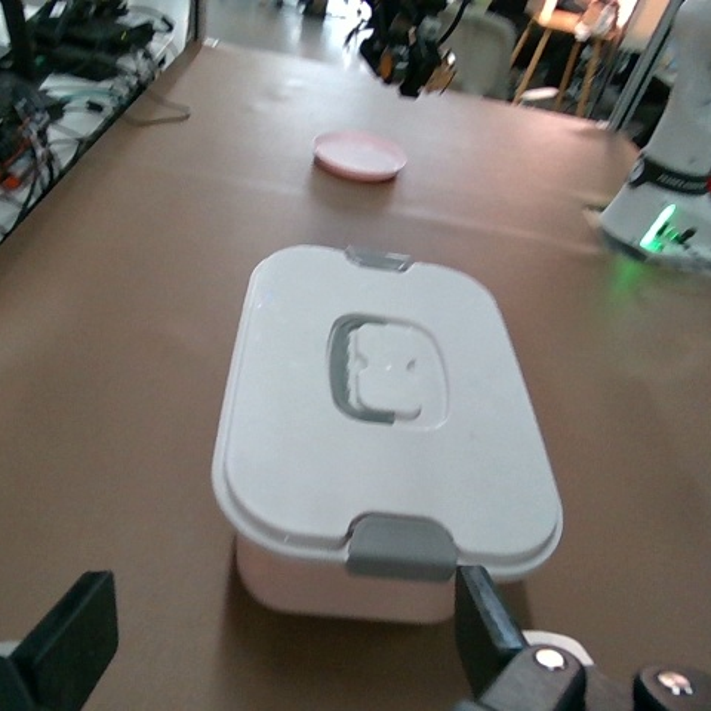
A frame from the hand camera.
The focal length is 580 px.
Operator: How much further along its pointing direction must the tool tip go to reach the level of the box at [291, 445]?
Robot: 21.6 centimetres along the approach axis.
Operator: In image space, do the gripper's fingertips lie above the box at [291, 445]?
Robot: No.
